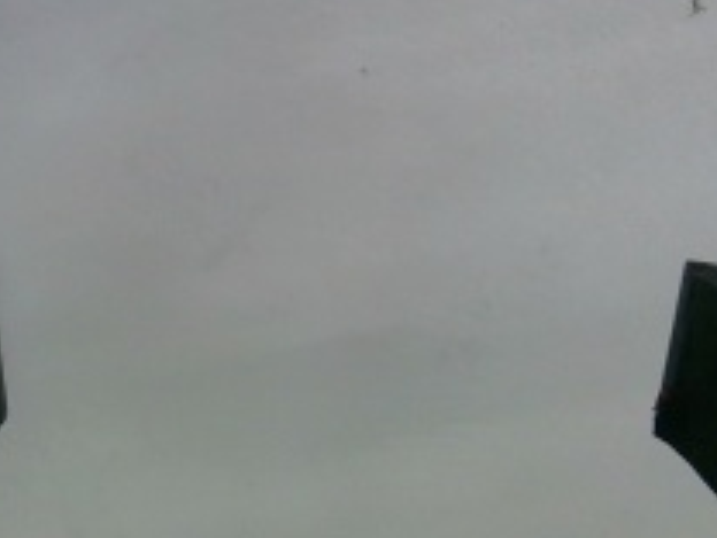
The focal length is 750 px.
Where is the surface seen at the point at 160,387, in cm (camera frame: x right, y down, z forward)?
(-5.4, 3.2, 19.9)

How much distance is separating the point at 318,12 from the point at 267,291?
7.0cm

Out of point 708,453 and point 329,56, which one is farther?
point 329,56

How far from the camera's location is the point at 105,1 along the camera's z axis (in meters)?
0.17

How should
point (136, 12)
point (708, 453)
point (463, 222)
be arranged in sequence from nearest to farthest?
point (708, 453) < point (136, 12) < point (463, 222)

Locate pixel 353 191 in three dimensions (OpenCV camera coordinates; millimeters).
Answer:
(-2, -19, 187)

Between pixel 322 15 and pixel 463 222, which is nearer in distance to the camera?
pixel 322 15

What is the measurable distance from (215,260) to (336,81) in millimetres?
54

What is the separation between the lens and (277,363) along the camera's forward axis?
7.87 inches

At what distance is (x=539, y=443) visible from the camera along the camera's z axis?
21.6cm

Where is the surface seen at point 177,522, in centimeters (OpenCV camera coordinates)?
(-5.2, 7.3, 21.3)

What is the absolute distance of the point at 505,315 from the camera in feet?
0.67

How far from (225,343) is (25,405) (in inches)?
2.30

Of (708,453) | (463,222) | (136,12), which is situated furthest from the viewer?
(463,222)

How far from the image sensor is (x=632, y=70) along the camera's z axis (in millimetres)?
185

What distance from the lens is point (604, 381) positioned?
0.21 metres

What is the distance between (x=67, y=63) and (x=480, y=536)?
0.563ft

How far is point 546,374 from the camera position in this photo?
0.687 feet

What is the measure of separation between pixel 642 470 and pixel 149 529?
5.51 inches

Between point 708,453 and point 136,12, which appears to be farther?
point 136,12

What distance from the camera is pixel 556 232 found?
0.20 m

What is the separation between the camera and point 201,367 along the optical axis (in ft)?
0.65

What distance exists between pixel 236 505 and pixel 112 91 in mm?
120
